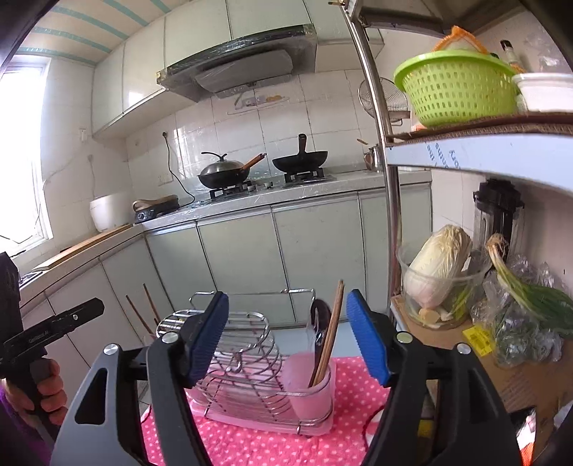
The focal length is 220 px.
Q: Not the pixel distance, the real one: how far is the steel shelf post at (392, 214) from pixel (439, 272) (mm)? A rough figure will do. Answer in JSON.
A: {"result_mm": 183}
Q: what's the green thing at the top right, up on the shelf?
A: It's a green plastic basket with holes in its sides.
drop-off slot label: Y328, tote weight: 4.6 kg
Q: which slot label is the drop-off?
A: Y328
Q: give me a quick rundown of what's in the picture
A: A kitchen with two pans on the stove under a range hood, a wire dish rack on a pink patterned cloth, shelves with vegetables on the right, and black gripper fingers in the foreground.
Q: Check whether the distance from the camera to the steel shelf post at (392, 214) is below 200 mm. Answer in JSON.
A: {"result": false}
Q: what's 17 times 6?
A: 102
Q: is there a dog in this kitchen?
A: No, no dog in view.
Q: What's the range from the camera to the dark spoon at (320, 312) (mm)? A rough figure will do. Answer in JSON.
A: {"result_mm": 241}
